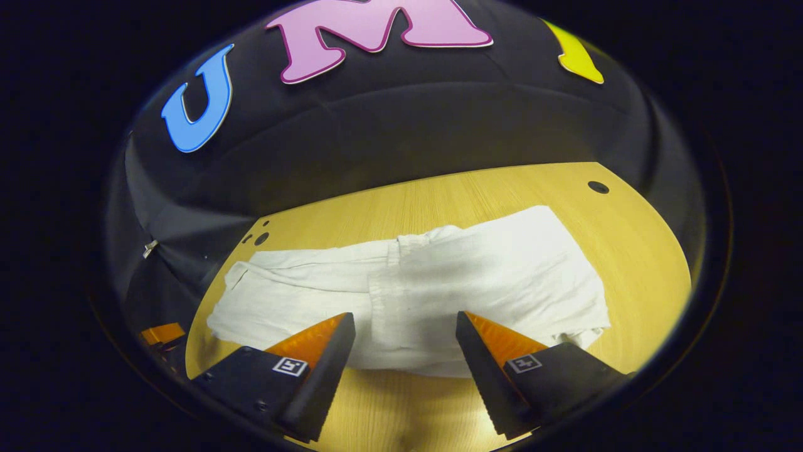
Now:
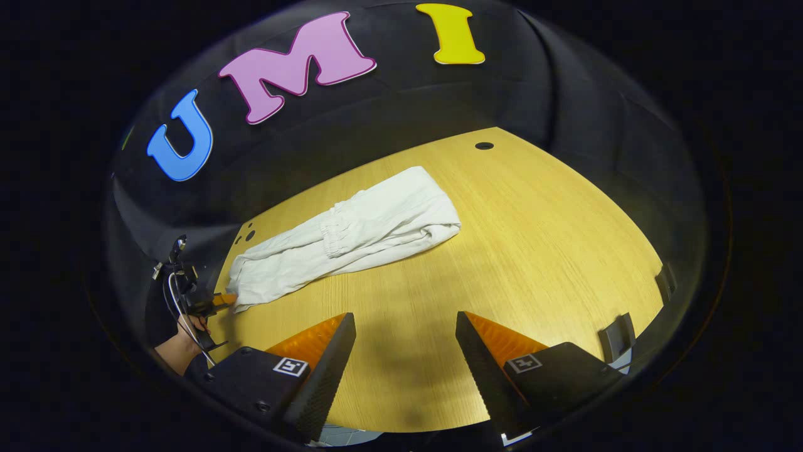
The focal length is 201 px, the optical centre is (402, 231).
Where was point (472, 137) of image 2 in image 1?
[581, 172]
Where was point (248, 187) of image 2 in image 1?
[270, 175]
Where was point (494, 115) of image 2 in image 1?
[597, 146]
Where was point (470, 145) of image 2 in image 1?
[582, 183]
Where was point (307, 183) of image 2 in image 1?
[353, 185]
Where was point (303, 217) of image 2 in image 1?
[338, 236]
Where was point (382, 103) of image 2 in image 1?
[492, 93]
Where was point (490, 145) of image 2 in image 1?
[605, 189]
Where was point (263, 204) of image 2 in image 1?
[286, 201]
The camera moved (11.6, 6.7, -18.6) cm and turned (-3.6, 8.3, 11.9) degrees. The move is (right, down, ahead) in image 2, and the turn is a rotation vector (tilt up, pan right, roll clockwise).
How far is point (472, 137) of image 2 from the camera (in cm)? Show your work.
In image 1: (581, 172)
Lens distortion: too large to triangulate
Depth by eye ~ 57.1 cm
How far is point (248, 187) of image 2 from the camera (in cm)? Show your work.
In image 1: (270, 175)
Lens distortion: too large to triangulate
Depth by eye ~ 54.0 cm
